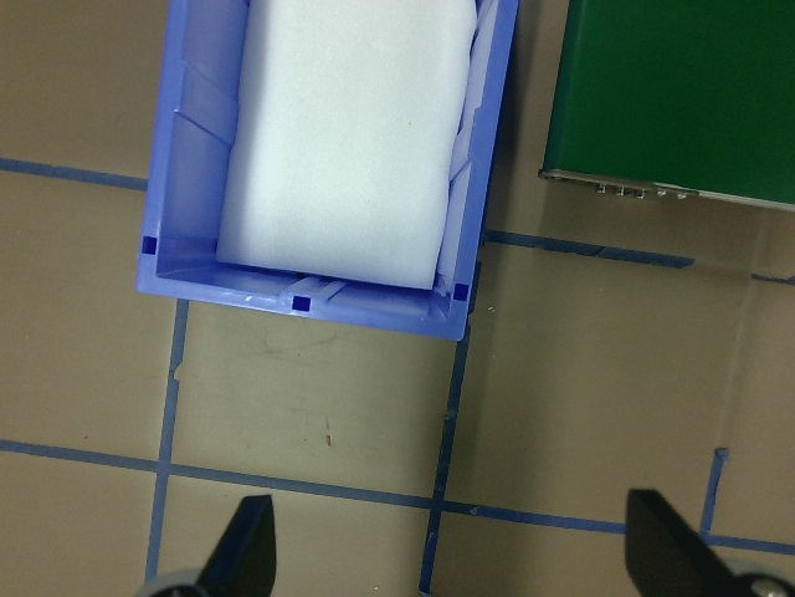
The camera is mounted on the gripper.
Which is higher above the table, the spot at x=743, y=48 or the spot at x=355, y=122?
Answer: spot at x=743, y=48
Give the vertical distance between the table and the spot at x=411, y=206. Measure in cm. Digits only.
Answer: 3.3
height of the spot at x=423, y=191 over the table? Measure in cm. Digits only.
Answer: 3.3
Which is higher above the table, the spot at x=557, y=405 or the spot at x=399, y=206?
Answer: spot at x=399, y=206
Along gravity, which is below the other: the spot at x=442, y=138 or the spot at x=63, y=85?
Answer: spot at x=63, y=85
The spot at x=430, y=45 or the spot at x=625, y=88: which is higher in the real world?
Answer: spot at x=625, y=88
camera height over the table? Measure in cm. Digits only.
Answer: 48.7
